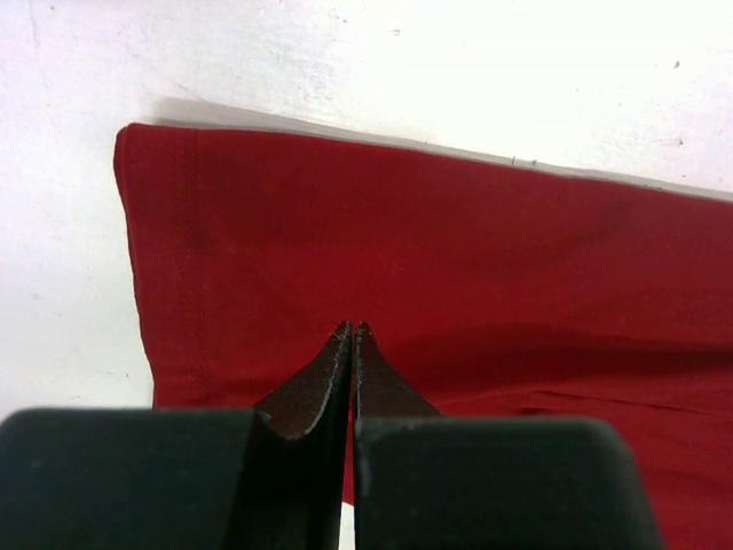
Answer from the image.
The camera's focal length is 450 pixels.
what depth is the spot at (600, 217) at
a: 30.0 inches
b: 14.5 inches
c: 3.4 inches
d: 7.0 inches
Answer:
d
Which has the larger depth value, the spot at (709, 471) or the spot at (596, 218)?
a: the spot at (596, 218)
b: the spot at (709, 471)
Answer:
b
Tell me how far into the scene the spot at (94, 210) sits, measured from the camera.
a: 1.8 inches
b: 3.7 inches
c: 16.5 inches
d: 7.8 inches
Answer:
d
Who's closer to the camera, the spot at (660, 279) or the spot at (575, 92)?
a: the spot at (575, 92)
b: the spot at (660, 279)
Answer:
a
I'd like the distance from the camera to the spot at (170, 285).
a: 7.9 inches
b: 3.8 inches
Answer:
a
Roughly how far is the spot at (709, 471) from the spot at (596, 218) in the actual scene?
a: 6.8 inches
b: 34.4 inches
c: 11.7 inches
d: 20.1 inches
Answer:
a
